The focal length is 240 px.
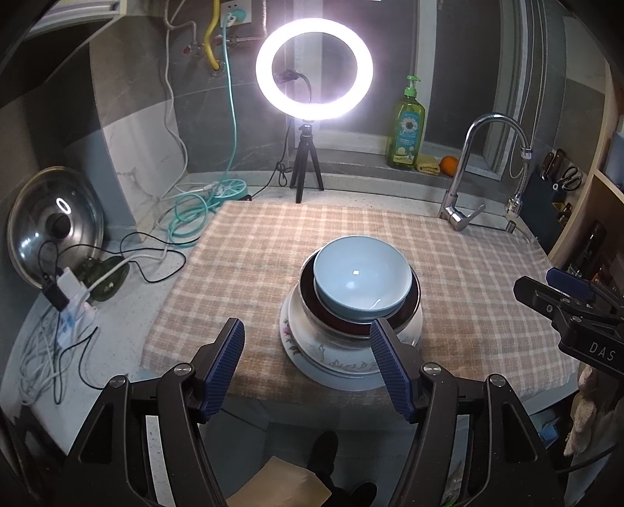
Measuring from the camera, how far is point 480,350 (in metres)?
0.297

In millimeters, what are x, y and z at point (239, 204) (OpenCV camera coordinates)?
(-172, -136, 572)

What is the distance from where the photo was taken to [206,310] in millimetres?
359

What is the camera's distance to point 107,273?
35.1 centimetres

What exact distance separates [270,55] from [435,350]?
0.644m

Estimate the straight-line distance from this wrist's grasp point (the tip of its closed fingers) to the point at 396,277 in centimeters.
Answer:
15.9

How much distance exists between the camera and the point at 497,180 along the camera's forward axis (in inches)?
26.41

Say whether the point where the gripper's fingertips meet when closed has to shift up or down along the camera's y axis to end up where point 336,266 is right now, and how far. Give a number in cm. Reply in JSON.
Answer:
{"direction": "up", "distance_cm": 2.5}

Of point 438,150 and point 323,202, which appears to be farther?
point 438,150

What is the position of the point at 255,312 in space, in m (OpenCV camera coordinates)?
(-0.082, 0.083, 0.359)

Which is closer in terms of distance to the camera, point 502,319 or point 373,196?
point 502,319

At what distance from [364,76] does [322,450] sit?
1.293 metres

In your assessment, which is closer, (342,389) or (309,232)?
(342,389)

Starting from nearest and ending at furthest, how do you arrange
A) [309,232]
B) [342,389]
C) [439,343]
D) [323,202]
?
[342,389]
[439,343]
[309,232]
[323,202]

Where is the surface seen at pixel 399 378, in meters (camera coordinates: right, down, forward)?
(0.034, 0.044, 0.075)

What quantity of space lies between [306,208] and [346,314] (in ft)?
1.255

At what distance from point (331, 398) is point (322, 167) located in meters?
0.598

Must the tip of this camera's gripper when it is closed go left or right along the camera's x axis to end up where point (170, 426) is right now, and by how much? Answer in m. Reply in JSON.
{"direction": "left", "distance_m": 0.038}

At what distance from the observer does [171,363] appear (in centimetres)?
29.1

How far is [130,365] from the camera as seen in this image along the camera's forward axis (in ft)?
0.973

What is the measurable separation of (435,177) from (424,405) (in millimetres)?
731

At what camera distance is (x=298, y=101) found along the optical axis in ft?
1.569

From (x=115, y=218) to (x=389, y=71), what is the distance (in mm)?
907

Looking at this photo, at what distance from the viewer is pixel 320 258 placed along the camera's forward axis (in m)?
0.269

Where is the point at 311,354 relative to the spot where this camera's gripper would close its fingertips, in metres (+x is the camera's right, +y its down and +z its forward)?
(0.004, 0.078, 0.137)

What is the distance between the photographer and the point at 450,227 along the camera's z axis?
0.521m

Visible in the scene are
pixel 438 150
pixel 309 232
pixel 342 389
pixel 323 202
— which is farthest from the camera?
pixel 438 150
